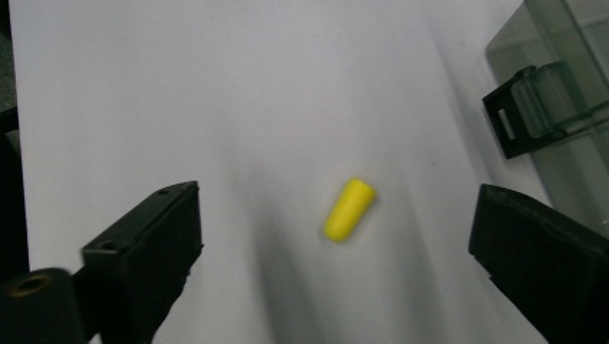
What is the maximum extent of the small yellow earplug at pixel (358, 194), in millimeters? It comes to about 25mm.
